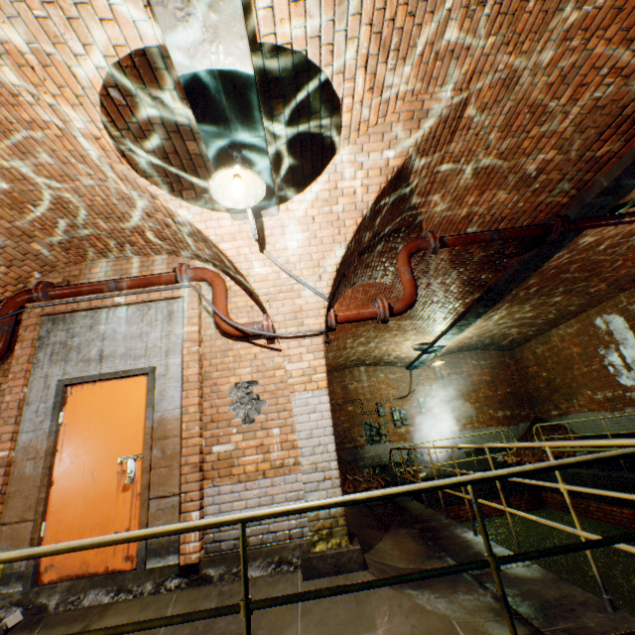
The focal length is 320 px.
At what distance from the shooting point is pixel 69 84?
2.65 metres

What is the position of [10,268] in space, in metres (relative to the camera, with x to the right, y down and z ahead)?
(-4.31, -0.69, 4.45)

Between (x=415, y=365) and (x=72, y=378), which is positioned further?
(x=415, y=365)

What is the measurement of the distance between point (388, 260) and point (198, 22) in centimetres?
457

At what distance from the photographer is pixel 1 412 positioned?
393cm

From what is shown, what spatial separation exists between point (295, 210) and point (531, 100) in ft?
9.42

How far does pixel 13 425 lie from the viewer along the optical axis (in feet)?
12.7

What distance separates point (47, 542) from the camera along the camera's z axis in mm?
3492

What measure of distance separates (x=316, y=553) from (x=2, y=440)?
12.8 ft

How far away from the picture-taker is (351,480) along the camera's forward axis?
38.1ft

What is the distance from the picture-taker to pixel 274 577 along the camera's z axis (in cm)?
323

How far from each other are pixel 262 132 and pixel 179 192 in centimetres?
136

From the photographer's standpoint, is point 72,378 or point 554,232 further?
point 554,232

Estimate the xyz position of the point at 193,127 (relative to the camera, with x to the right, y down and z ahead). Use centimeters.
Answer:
(-114, -175, 292)

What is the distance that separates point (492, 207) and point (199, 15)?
182 inches

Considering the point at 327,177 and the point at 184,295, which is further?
the point at 184,295

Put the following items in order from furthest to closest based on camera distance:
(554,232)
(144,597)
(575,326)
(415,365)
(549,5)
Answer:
(415,365) > (575,326) > (554,232) > (144,597) > (549,5)

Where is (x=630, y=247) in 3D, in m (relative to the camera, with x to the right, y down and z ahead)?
(7.13, -1.59, 7.23)

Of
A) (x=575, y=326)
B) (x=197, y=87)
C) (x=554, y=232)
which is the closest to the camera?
(x=197, y=87)

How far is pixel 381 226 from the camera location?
4.78 m

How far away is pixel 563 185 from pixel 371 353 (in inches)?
346

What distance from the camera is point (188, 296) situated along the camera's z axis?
4.52m

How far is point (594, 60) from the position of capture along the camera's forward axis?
10.3 ft
